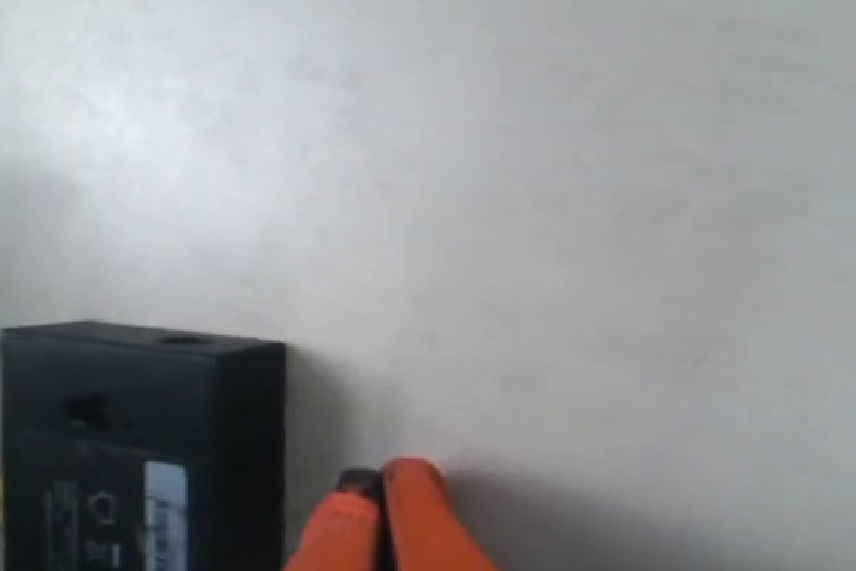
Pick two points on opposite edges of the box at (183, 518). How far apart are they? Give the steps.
Real size ≈ 5.1 cm
Opposite edges: (3, 518), (284, 518)
Size in the image = 284 - 3 = 281 px
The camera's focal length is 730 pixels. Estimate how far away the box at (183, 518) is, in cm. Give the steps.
Depth = focal length * real size / size in the image = 730 * 5.1 / 281 = 13.2 cm
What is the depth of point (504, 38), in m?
0.12
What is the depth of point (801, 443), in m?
0.11
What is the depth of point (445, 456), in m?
0.13
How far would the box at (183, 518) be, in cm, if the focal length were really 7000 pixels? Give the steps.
Depth = focal length * real size / size in the image = 7000 * 5.1 / 281 = 127.0 cm
